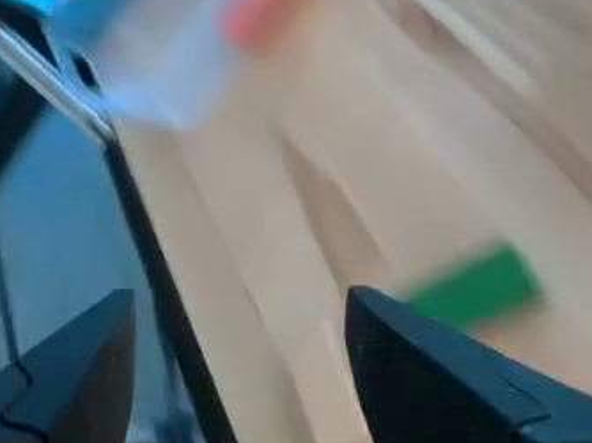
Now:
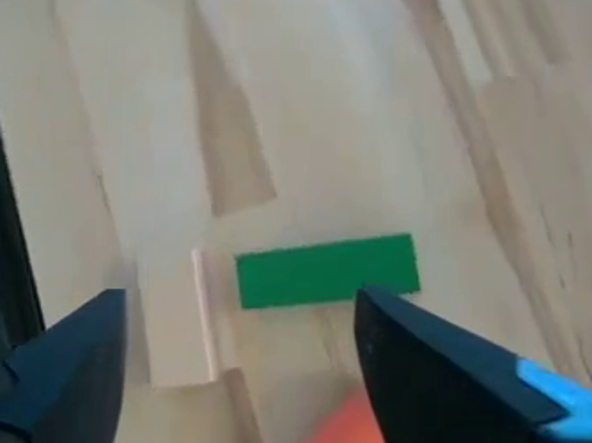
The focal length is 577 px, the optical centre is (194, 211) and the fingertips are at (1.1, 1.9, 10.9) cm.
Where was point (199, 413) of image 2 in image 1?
out of view
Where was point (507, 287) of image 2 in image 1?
out of view
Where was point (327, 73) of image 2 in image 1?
[392, 137]
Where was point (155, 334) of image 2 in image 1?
[307, 405]
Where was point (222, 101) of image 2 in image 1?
[319, 194]
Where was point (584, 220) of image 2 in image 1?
out of view
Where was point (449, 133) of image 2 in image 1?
[514, 139]
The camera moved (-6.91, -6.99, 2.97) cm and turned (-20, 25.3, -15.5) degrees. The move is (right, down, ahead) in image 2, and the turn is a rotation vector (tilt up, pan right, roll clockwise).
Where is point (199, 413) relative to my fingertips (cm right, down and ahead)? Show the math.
Same point in image 1: out of view, so can't triangulate
Estimated depth ≈ 27.0 cm
Right of the camera = (x - centre x) × depth / focal length = (199 - 194) × 27.0 / 577 = 0.2 cm
Down from the camera = (y - centre y) × depth / focal length = (413 - 211) × 27.0 / 577 = 9.5 cm
Offset = (right, down, depth) - fingertips = (0.2, 9.5, 27.0) - (1.1, 1.9, 10.9) = (-0.9, 7.6, 16.1) cm
Between the fingers? no
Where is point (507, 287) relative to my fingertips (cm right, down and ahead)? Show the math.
Same point in image 1: out of view, so can't triangulate
Estimated depth ≈ 23.8 cm
Right of the camera = (x - centre x) × depth / focal length = (507 - 194) × 23.8 / 577 = 12.9 cm
Down from the camera = (y - centre y) × depth / focal length = (287 - 211) × 23.8 / 577 = 3.1 cm
Offset = (right, down, depth) - fingertips = (12.9, 3.1, 23.8) - (1.1, 1.9, 10.9) = (11.8, 1.2, 12.9) cm
Between the fingers? no
